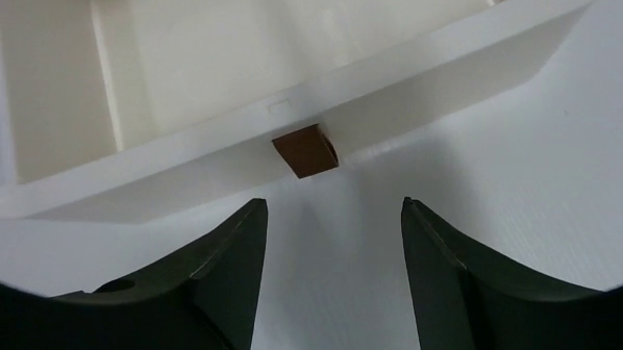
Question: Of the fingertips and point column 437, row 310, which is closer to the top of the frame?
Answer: The fingertips

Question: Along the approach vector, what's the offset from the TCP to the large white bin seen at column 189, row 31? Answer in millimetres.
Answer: 138 millimeters

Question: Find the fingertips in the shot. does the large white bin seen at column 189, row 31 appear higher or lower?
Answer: Higher

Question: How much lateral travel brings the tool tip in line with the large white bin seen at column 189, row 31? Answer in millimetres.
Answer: Left 88 millimeters

